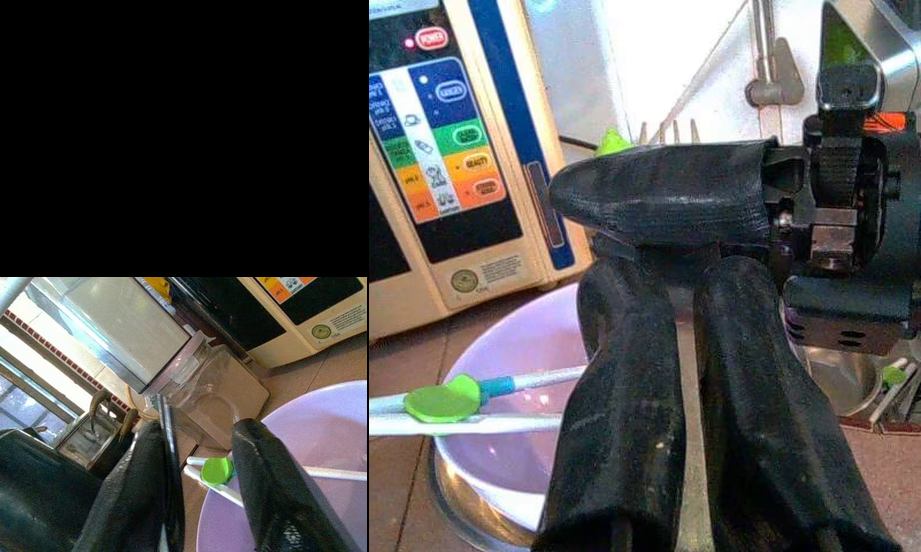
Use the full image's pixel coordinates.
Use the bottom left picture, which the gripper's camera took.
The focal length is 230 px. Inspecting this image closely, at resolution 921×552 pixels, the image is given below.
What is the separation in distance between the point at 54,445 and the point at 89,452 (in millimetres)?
74

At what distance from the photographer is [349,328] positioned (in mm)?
229

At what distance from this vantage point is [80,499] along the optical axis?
0.988ft

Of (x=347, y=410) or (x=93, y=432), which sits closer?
(x=347, y=410)

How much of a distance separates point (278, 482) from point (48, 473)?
0.319 metres

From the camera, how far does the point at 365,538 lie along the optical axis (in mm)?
133

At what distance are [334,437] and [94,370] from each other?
0.735 meters

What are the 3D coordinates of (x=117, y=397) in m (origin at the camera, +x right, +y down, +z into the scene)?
(-0.223, -0.046, 0.763)

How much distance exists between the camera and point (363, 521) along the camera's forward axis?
0.456 feet

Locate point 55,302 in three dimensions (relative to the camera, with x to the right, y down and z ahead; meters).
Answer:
(-0.154, -0.130, 0.270)

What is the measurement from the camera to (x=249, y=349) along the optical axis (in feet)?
1.144

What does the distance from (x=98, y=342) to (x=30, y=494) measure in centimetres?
20.8

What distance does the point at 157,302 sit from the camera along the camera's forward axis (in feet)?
0.989

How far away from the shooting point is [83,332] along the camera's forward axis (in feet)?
0.958

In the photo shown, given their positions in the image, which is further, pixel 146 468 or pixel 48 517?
pixel 48 517

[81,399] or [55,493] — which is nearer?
[55,493]

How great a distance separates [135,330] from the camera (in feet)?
0.936

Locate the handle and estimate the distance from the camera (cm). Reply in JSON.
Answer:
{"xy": [171, 466], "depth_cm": 7.8}
